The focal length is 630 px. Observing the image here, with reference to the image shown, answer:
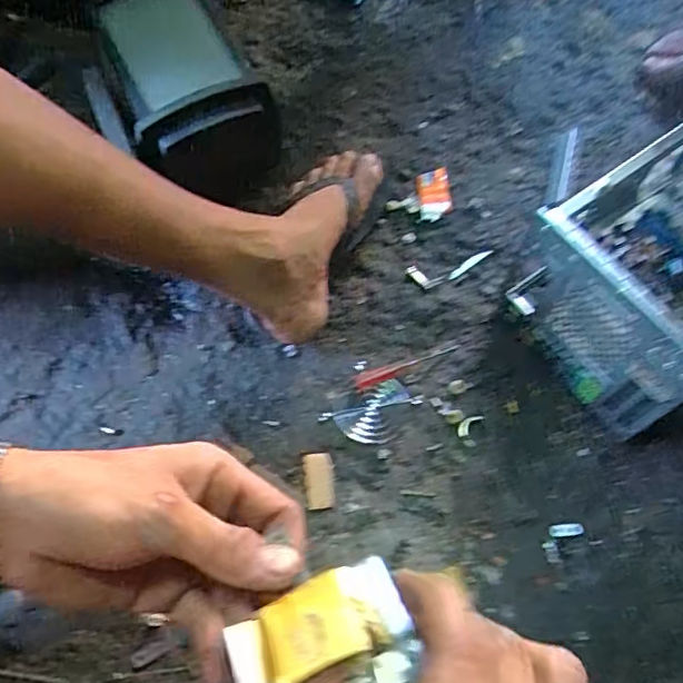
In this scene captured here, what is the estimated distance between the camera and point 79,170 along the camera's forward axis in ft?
1.574

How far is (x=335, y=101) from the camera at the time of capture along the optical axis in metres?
0.828

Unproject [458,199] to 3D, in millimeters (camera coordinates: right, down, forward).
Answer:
(139, -169, 745)

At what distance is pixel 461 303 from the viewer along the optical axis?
2.274 ft

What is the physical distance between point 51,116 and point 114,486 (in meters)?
0.326

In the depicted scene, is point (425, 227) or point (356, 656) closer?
point (356, 656)

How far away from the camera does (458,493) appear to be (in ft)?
1.992

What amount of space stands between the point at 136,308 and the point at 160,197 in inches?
7.69

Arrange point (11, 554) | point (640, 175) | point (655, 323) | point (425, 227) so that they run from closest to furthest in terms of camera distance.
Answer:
point (11, 554)
point (655, 323)
point (640, 175)
point (425, 227)

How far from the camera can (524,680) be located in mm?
193

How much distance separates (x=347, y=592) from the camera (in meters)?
0.237

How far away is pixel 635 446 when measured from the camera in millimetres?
636

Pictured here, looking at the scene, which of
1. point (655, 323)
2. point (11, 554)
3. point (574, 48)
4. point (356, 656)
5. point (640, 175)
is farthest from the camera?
point (574, 48)

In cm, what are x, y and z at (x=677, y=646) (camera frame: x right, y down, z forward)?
(29.6, 26.9, 55.2)

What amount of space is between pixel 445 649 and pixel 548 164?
0.695 metres

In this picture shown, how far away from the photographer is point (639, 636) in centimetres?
55.7

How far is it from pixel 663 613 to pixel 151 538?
50.4 cm

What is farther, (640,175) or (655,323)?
(640,175)

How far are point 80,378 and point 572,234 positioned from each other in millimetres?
495

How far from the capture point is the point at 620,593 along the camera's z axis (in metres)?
0.569

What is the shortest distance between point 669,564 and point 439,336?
1.001 feet

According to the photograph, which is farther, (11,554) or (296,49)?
(296,49)

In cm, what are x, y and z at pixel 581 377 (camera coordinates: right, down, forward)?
(23.6, 3.6, 61.7)
